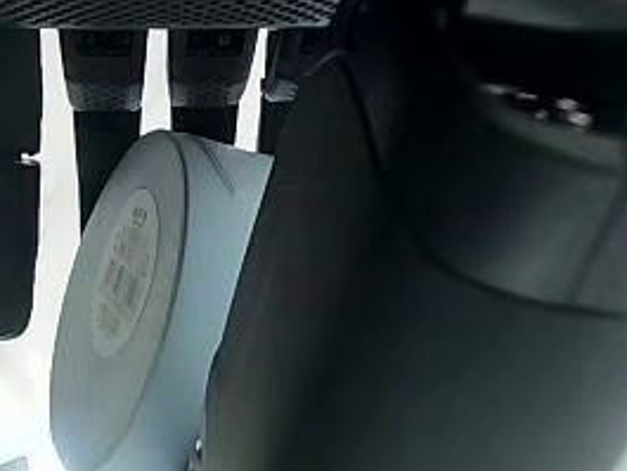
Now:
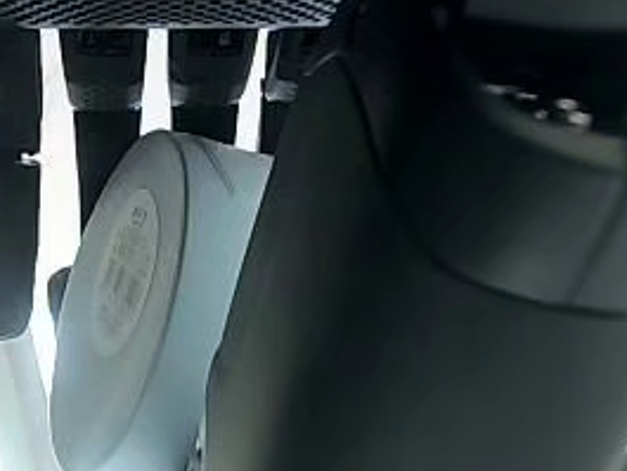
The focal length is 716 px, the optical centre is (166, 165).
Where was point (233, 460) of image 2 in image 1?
on the gripper
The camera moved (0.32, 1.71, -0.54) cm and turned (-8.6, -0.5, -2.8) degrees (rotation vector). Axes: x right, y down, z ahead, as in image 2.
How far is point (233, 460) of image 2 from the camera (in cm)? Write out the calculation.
Same point in image 1: it moves with the camera, so can't triangulate
Estimated depth ≈ 7.0 cm
